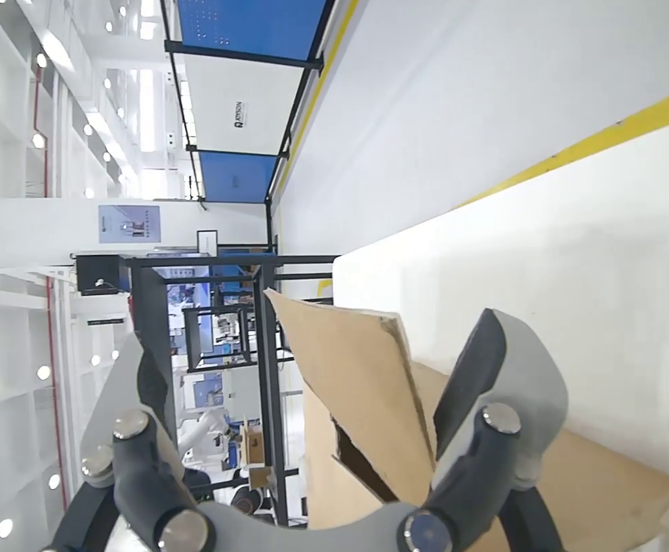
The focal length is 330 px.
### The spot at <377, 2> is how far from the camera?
~1657 mm

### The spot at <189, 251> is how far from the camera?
~3814 mm

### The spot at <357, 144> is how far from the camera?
~1980 mm

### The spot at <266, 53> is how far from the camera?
~2340 mm

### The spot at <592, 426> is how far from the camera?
~232 mm

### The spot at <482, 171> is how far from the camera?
~1062 mm

